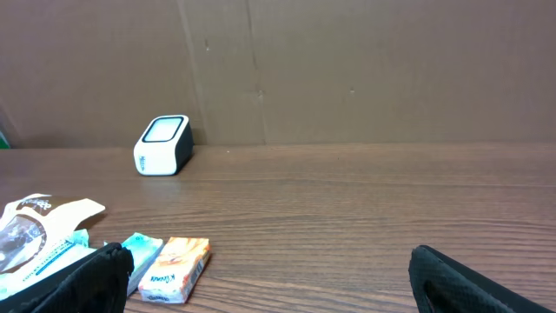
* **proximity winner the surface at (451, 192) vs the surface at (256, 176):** surface at (451, 192)
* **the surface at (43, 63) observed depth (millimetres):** 698
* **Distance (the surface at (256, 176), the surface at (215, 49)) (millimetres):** 284
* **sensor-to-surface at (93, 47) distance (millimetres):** 648
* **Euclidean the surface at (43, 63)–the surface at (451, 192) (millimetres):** 933
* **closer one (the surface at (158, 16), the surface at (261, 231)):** surface at (261, 231)
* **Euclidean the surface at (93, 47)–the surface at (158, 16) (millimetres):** 194
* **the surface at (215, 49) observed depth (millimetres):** 590
